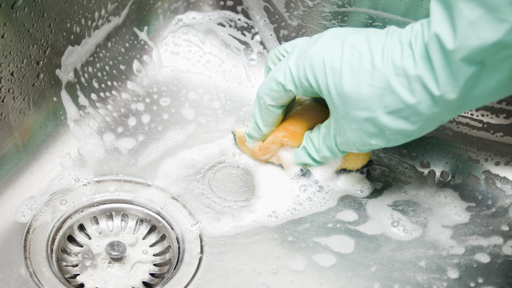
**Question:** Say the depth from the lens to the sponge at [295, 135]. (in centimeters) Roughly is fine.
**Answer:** 45cm

